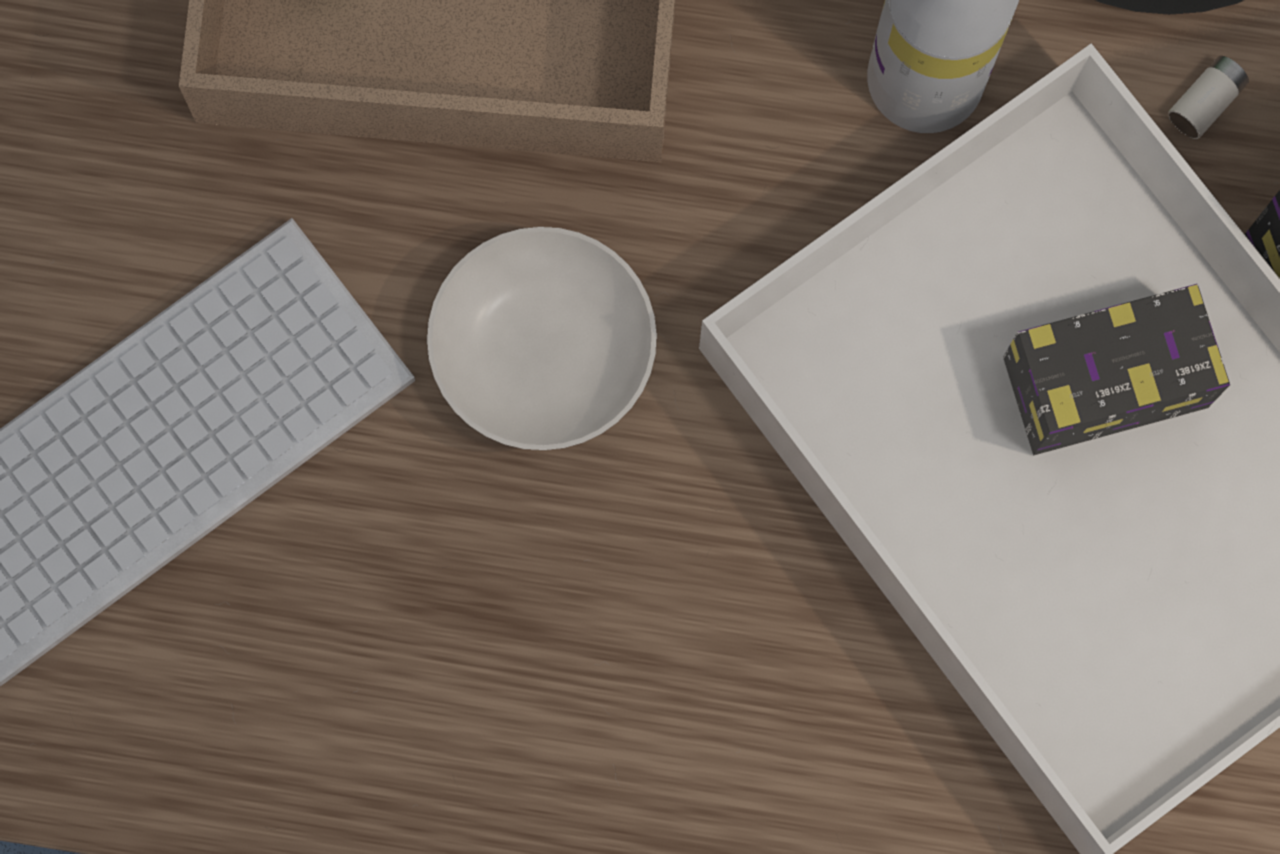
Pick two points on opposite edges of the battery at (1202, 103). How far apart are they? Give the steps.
Actual size ≈ 5.5 cm
Edge pixels: (1179, 130), (1237, 65)
Apparent size = √((1237 - 1179)² + (130 - 65)²) = 87 px
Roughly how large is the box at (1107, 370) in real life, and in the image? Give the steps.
Actual size ≈ 12.7 cm
Edge pixels: (1015, 396), (1216, 341)
Apparent size = √((1216 - 1015)² + (396 - 341)²) = 208 px
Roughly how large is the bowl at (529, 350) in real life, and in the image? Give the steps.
Actual size ≈ 14.1 cm
Edge pixels: (462, 418), (621, 259)
Apparent size = √((621 - 462)² + (418 - 259)²) = 225 px
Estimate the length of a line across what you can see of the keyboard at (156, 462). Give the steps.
Actual size ≈ 13.1 cm
Edge pixels: (86, 367), (208, 532)
Apparent size = √((208 - 86)² + (532 - 367)²) = 205 px
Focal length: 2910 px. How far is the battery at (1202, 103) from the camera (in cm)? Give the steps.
Depth = focal length · actual size / apparent size = 2910 · 5.5 / 87 = 184.0 cm
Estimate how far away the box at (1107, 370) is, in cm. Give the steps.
Depth = focal length · actual size / apparent size = 2910 · 12.7 / 208 = 177.7 cm
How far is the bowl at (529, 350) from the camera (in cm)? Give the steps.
Depth = focal length · actual size / apparent size = 2910 · 14.1 / 225 = 182.4 cm
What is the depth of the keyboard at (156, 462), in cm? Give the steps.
Depth = focal length · actual size / apparent size = 2910 · 13.1 / 205 = 186.0 cm
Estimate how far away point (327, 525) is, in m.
1.82
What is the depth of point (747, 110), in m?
1.87
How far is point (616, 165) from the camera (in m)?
1.86
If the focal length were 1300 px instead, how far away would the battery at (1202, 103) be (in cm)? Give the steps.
Depth = focal length · actual size / apparent size = 1300 · 5.5 / 87 = 82.2 cm
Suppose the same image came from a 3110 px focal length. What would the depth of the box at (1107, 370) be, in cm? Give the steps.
Depth = focal length · actual size / apparent size = 3110 · 12.7 / 208 = 189.9 cm
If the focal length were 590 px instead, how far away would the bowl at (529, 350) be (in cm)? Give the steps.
Depth = focal length · actual size / apparent size = 590 · 14.1 / 225 = 37.0 cm
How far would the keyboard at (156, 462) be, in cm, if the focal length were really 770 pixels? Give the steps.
Depth = focal length · actual size / apparent size = 770 · 13.1 / 205 = 49.2 cm
